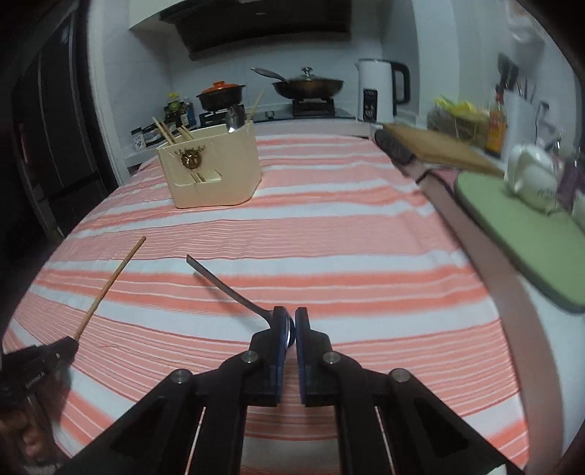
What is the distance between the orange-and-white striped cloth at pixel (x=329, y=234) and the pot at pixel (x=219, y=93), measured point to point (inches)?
It's about 36.8 inches.
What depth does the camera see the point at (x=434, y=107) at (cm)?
Roughly 57.7 centimeters from the viewpoint.
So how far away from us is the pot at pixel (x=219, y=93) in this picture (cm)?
Its depth is about 79.4 centimeters.
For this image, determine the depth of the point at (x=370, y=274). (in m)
It's 0.231 meters away.
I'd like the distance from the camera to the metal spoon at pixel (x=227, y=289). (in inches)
8.2 inches or so.
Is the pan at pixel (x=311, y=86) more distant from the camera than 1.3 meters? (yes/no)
no
